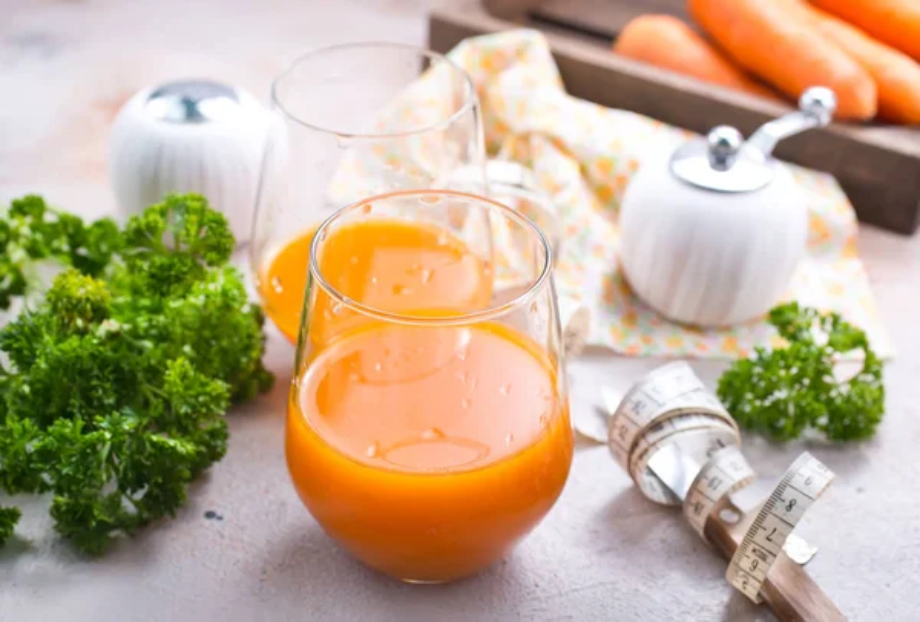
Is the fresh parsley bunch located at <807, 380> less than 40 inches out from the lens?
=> Yes
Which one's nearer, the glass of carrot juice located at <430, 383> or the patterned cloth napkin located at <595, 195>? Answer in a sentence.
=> When the glass of carrot juice located at <430, 383> and the patterned cloth napkin located at <595, 195> are compared by distance to the camera, the closer is the glass of carrot juice.
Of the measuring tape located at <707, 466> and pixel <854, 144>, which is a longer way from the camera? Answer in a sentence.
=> Depth comparison of the measuring tape located at <707, 466> and pixel <854, 144>: the farther is pixel <854, 144>.
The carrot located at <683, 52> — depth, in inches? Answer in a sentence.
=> As far as I can tell, the carrot located at <683, 52> is 34.1 inches from the camera.
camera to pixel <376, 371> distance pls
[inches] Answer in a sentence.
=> The estimated depth of pixel <376, 371> from the camera is 22.1 inches.
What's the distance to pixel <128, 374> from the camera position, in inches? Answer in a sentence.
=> As far as I can tell, pixel <128, 374> is 24.6 inches from the camera.
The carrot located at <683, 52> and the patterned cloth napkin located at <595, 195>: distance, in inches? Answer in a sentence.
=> The actual distance between the carrot located at <683, 52> and the patterned cloth napkin located at <595, 195> is close to 3.9 inches.
